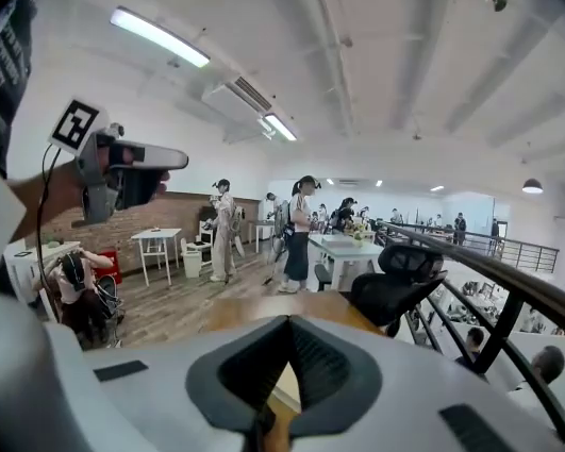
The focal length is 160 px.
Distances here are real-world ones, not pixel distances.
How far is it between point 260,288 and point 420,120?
4595 millimetres

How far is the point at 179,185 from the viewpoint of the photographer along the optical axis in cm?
264.5

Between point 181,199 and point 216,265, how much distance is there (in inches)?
58.87

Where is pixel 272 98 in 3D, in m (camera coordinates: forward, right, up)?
(2.552, -0.203, 2.354)

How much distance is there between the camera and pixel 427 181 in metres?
2.973

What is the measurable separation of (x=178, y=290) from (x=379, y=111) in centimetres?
473.4

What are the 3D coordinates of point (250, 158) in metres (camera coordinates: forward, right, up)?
(4.246, -0.886, 1.843)

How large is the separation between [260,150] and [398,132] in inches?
148.40

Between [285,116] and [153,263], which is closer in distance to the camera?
[153,263]

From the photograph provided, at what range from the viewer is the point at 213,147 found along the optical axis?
3.129m

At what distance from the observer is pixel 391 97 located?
7.002 feet

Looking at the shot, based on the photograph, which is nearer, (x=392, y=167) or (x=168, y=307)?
(x=168, y=307)

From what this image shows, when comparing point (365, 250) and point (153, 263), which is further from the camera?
point (153, 263)

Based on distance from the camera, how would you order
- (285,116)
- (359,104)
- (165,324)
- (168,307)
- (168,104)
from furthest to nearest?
(285,116) → (359,104) → (168,104) → (168,307) → (165,324)

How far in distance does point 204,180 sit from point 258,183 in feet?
6.130

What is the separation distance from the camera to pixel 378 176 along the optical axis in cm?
356.8

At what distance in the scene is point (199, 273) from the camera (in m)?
2.434

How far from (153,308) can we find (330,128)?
4759 mm

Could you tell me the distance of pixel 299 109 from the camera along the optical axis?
9.513 feet

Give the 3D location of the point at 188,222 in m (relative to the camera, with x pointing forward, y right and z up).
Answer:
(2.986, -1.864, 0.076)

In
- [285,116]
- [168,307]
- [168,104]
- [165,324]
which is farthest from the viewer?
[285,116]

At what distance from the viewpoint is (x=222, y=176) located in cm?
349.9

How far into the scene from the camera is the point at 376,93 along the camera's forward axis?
2138mm
